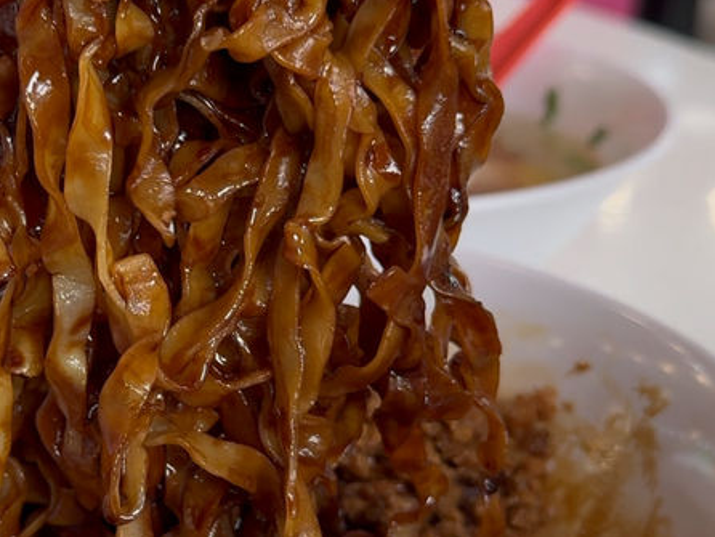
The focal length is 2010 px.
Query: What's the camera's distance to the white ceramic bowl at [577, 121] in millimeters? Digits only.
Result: 690
